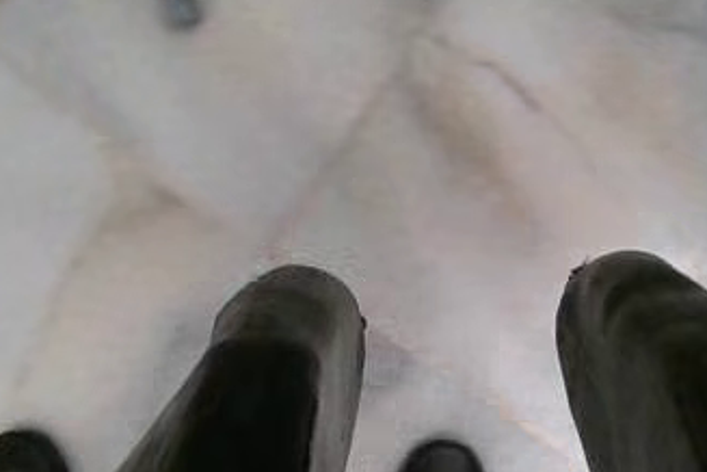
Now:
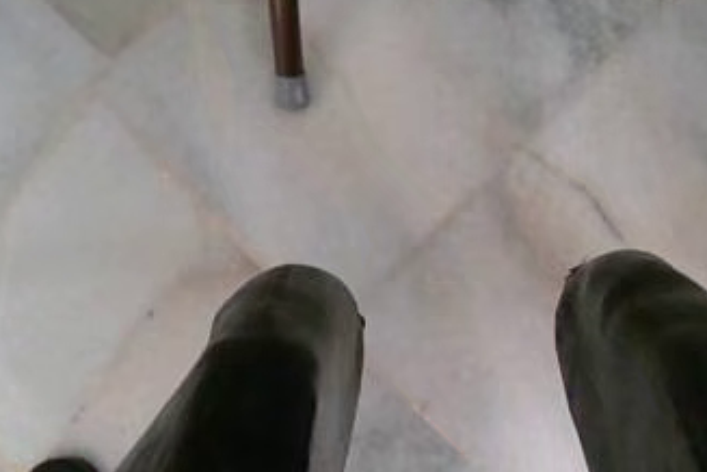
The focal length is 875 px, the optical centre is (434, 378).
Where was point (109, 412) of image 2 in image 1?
[54, 371]
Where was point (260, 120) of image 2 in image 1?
[154, 45]
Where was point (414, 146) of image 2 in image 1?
[314, 48]
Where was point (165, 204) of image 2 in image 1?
[72, 149]
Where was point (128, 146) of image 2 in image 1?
[25, 95]
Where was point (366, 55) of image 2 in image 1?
out of view
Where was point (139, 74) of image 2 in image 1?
[23, 19]
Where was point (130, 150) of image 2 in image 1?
[28, 99]
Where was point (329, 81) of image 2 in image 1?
out of view
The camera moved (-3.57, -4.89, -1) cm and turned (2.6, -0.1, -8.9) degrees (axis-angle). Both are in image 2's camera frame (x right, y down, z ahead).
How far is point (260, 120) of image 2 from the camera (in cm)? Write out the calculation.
Same point in image 1: (154, 45)
Lens distortion: small
Without the rotation = (154, 45) rotated by (-2.6, 0.1, 8.9) degrees = (211, 52)
Shift in y = 52 - 120 = -68 px
Pixels from centre = 52 - 378 = -326 px
Depth = (focal length * move down - pixels from centre * move ahead) / shift = (875 * (-4.89) - (-326) * (-1)) / (-68) = (-4278.75 - 326) / (-68) = -4604.75 / (-68) = 67.7 cm
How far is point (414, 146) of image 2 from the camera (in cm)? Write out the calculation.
Same point in image 1: (314, 48)
Lens distortion: small
Without the rotation = (314, 48) rotated by (-2.6, 0.1, 8.9) degrees = (366, 78)
Shift in y = 78 - 146 = -68 px
Pixels from centre = 78 - 378 = -300 px
Depth = (focal length * move down - pixels from centre * move ahead) / shift = (875 * (-4.89) - (-300) * (-1)) / (-68) = (-4278.75 - 300) / (-68) = -4578.75 / (-68) = 67.3 cm
